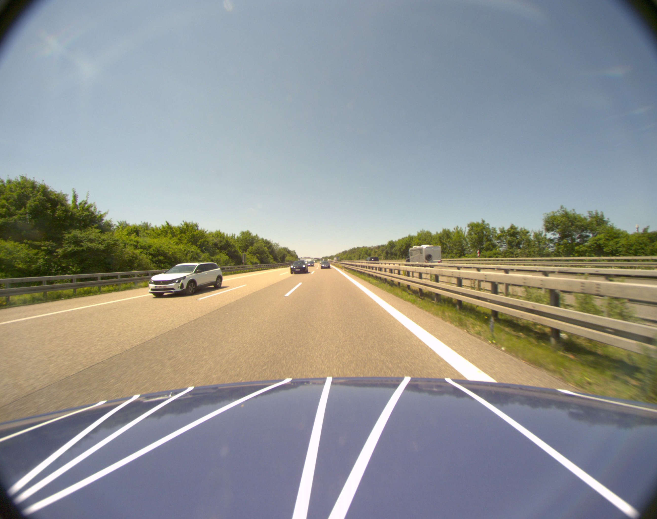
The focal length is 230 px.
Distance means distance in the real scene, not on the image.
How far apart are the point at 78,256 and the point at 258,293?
14254 millimetres

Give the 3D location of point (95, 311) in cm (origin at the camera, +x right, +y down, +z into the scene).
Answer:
(-900, 188, 886)

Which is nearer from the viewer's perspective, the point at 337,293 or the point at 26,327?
the point at 26,327

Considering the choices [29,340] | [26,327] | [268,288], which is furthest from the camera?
[268,288]

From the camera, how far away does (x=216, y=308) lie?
339 inches

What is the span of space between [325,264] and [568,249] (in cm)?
3248

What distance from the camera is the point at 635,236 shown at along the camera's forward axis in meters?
19.5

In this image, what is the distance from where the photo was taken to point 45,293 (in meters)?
10.9

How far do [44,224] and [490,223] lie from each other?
162 feet

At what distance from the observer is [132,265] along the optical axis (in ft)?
64.7

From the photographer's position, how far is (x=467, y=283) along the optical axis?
5.66 meters

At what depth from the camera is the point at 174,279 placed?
11.1m

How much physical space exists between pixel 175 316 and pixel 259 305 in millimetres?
2656

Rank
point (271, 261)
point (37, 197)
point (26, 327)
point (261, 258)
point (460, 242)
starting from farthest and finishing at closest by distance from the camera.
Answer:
point (271, 261) > point (261, 258) > point (460, 242) > point (37, 197) > point (26, 327)

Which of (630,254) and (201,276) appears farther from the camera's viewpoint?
(630,254)

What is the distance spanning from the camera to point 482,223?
36775mm

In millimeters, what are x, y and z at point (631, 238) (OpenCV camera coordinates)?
(25899, -2012, 19805)

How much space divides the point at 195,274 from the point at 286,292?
4922mm

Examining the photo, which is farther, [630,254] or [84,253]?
[630,254]

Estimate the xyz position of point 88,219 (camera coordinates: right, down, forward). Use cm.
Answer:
(-2037, -358, 1949)

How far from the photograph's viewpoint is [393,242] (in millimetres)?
73042

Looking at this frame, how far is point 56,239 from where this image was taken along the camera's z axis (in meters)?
15.5

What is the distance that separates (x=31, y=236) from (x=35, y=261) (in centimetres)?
176
